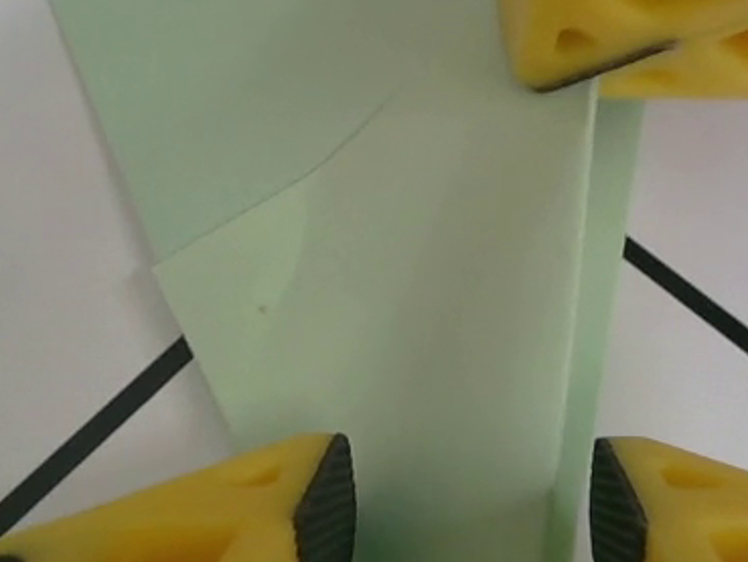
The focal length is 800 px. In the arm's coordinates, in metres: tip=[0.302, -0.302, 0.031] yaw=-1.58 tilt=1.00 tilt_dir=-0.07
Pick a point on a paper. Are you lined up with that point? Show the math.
Paper: at (390, 272)
Where the gripper would land, going straight down: (460, 497)
Error right in the picture ≈ -0.011 m
Error up in the picture ≈ 0.033 m
Picture right, in the arm's axes = (cos(yaw), sin(yaw)) = (cos(-1.58), sin(-1.58)) = (-0.009, -1.000)
Picture up, in the arm's axes = (-sin(yaw), cos(yaw)) = (1.000, -0.009)
Move = error right × picture right + error up × picture up = -0.011 × (-0.009, -1.000) + 0.033 × (1.000, -0.009) = (0.033, 0.011) m
Goal = tip + move = (0.302, -0.302) + (0.033, 0.011) = (0.335, -0.291) m
Distance to move = √(0.033² + 0.011²) = 0.035 m
Lined up (within 0.02 m)? 0.035 ≥ 0.02, so no
